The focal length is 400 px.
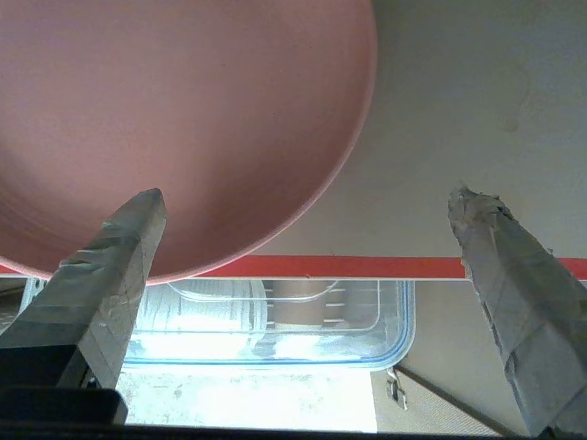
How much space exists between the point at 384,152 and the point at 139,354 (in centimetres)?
28.6

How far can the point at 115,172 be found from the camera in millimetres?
173

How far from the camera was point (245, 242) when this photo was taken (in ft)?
0.48

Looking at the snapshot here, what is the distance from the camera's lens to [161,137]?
18.0cm

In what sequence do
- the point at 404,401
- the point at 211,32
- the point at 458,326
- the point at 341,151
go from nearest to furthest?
the point at 341,151 → the point at 211,32 → the point at 458,326 → the point at 404,401

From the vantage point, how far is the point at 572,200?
0.19 meters

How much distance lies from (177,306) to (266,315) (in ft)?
0.27

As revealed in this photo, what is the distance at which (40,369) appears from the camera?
0.215ft

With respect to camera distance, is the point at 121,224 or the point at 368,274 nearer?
the point at 121,224

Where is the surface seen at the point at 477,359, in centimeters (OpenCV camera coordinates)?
(13.9, 10.6, 30.3)

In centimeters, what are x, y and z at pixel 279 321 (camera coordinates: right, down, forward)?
(-1.4, 9.5, 37.2)

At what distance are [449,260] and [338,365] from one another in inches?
8.36

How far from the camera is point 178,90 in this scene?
0.19 m

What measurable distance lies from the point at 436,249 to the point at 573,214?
68 millimetres

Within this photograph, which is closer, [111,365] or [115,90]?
[111,365]

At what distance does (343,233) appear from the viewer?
0.595ft

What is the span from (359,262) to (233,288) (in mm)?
225

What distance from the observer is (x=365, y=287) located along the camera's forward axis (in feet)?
1.26

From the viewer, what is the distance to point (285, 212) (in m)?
0.15

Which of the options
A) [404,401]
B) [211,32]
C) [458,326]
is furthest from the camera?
[404,401]

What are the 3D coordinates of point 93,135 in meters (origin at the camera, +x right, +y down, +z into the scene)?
(-0.092, -0.039, 0.176)

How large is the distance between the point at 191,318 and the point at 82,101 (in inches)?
9.19

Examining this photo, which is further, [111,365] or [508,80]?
[508,80]
